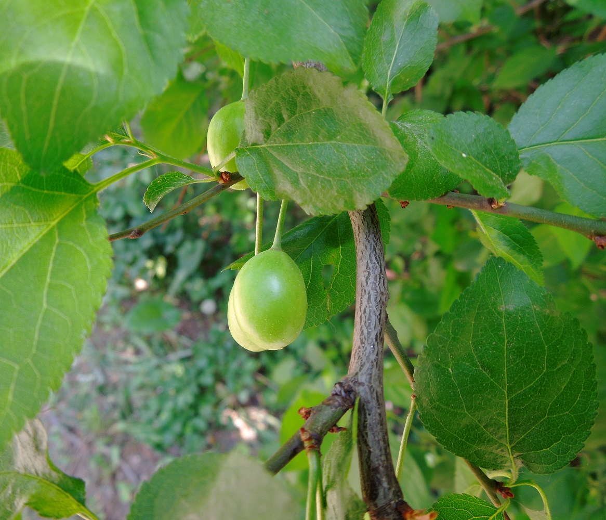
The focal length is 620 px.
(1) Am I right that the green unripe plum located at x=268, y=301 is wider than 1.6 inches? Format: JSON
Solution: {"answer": false}
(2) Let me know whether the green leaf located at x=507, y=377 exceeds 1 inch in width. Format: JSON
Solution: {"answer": true}
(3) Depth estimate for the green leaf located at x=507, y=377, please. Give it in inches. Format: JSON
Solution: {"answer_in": 5.8}
